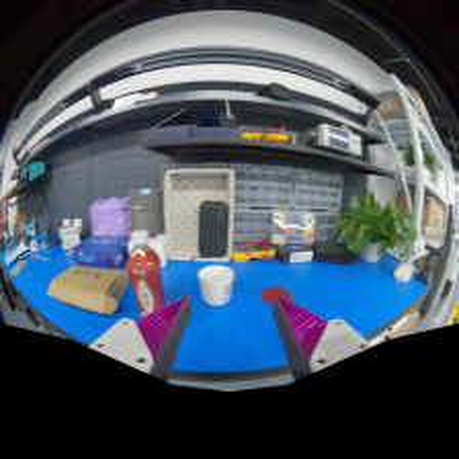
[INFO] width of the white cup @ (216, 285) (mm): 80
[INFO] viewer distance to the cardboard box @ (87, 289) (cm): 31.7
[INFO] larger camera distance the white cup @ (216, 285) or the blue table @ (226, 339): white cup
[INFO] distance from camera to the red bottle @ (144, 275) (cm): 27.6
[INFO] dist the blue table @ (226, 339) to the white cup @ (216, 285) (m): 0.129
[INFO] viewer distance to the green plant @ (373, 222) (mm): 574
